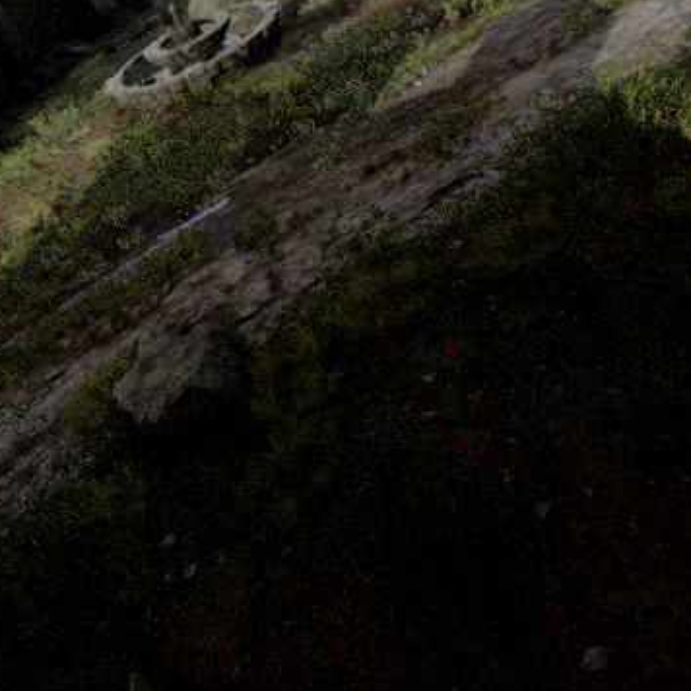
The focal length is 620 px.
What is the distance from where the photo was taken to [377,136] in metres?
8.16

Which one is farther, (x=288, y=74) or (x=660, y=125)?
(x=288, y=74)

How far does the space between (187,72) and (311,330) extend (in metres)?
8.51

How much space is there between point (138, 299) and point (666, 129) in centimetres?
622

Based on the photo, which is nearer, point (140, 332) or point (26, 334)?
point (140, 332)

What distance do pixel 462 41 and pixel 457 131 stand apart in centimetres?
250

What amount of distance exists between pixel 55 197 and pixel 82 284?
3.46 m

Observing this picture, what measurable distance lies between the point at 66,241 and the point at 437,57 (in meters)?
6.43

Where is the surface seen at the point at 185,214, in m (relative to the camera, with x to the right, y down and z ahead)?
(-2.28, -1.89, 8.68)

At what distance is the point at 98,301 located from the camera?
8.03 metres

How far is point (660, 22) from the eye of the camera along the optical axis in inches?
287

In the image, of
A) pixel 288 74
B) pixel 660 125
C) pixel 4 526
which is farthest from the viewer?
pixel 288 74

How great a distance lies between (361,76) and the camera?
9.80 meters

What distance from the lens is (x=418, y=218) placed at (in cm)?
661

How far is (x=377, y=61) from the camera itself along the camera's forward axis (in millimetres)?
9982

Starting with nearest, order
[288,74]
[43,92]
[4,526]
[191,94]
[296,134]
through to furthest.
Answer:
1. [4,526]
2. [296,134]
3. [288,74]
4. [191,94]
5. [43,92]

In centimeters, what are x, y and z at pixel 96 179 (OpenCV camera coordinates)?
(-461, -310, 1121)

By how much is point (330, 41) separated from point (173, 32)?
12.7 feet

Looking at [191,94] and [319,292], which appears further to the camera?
[191,94]

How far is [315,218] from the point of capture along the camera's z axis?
24.4 ft

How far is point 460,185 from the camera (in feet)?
22.1

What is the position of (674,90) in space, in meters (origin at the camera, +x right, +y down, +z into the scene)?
(3.33, -2.60, 6.10)

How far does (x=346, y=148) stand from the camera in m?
8.25
